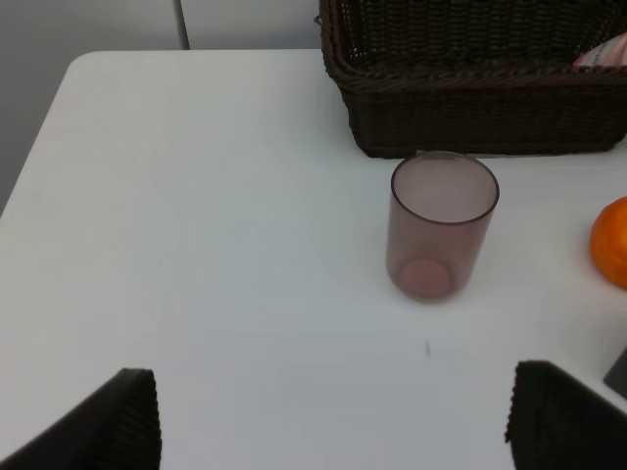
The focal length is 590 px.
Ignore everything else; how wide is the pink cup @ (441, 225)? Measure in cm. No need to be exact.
roughly 6 cm
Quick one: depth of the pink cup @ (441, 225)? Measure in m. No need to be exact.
roughly 0.36 m
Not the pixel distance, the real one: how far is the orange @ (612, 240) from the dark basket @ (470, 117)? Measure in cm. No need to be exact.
roughly 15 cm
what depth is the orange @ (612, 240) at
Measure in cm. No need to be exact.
roughly 43 cm
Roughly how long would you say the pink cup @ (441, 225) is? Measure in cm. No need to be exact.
roughly 11 cm
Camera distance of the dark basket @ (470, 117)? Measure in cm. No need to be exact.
roughly 49 cm
